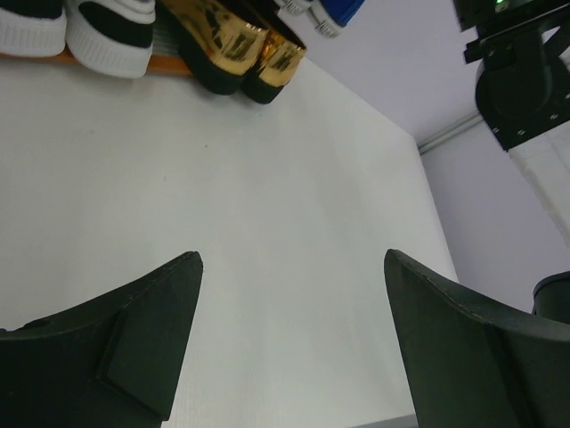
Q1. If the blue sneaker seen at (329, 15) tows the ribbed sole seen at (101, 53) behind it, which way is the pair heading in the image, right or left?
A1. right

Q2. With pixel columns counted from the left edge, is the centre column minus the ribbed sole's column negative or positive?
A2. positive

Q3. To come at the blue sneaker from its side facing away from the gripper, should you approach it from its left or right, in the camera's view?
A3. right

